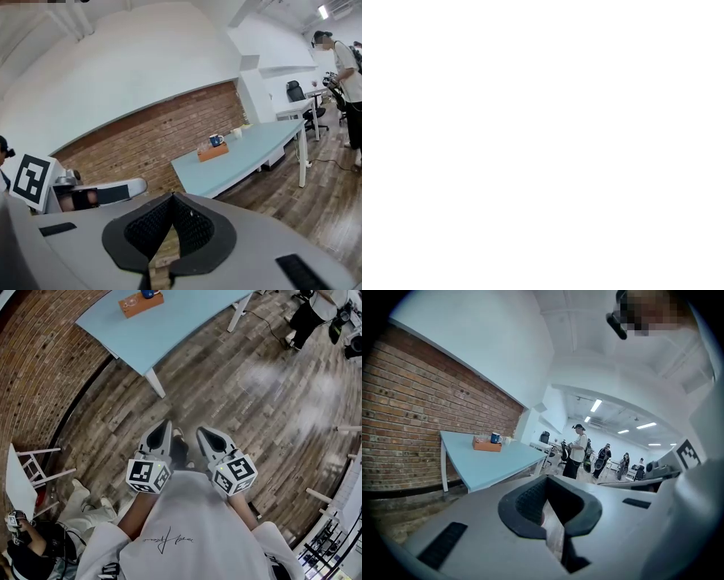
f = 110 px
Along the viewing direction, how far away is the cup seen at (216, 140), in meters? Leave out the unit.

0.842

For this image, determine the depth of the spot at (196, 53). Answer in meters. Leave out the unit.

1.107

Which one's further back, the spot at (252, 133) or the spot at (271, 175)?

spot at (271, 175)

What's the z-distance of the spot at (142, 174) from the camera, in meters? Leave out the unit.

1.211

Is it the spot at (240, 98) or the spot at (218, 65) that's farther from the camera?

spot at (240, 98)

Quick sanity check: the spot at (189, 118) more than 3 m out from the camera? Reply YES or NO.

NO

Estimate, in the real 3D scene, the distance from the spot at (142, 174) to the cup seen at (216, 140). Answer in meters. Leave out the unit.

0.888

